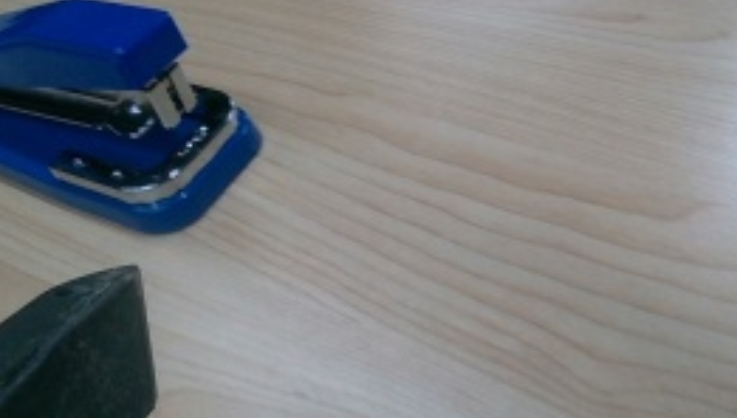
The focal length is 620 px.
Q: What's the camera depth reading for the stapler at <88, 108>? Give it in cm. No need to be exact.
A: around 21 centimetres
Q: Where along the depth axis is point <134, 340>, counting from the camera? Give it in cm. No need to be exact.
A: around 9 centimetres
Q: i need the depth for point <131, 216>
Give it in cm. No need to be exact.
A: around 20 centimetres
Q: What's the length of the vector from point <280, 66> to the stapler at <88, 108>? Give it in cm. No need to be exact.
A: around 8 centimetres
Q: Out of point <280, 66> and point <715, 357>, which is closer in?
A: point <715, 357>
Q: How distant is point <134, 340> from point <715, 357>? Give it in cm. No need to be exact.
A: around 13 centimetres
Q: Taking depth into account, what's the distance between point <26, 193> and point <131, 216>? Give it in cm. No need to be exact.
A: around 6 centimetres
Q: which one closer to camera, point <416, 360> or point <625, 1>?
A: point <416, 360>
